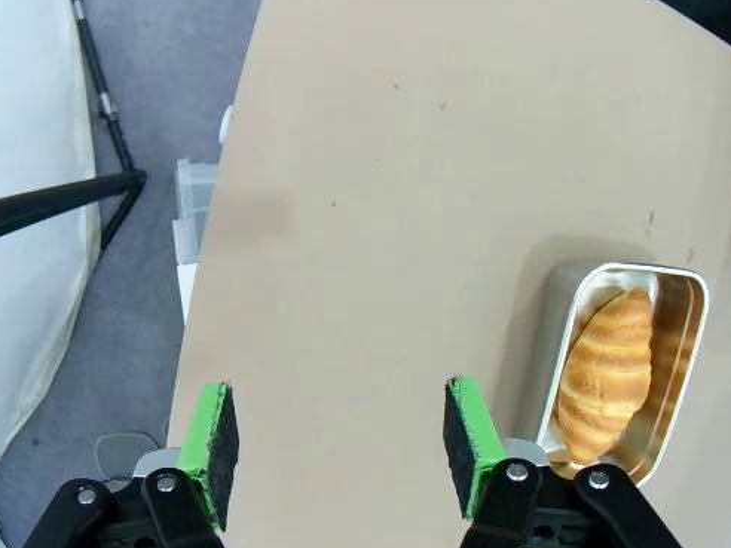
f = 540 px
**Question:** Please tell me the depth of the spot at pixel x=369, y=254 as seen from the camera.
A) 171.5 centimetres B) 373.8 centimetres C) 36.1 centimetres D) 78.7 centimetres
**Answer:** C

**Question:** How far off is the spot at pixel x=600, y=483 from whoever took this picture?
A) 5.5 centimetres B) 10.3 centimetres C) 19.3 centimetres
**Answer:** B

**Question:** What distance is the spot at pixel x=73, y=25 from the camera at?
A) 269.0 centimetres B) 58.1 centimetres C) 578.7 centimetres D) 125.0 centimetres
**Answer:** D

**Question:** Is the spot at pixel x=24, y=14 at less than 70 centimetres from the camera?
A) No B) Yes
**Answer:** A

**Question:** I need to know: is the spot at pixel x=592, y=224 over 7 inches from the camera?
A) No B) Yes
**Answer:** B

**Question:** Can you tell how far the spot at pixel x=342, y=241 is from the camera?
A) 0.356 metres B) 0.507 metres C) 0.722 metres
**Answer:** A

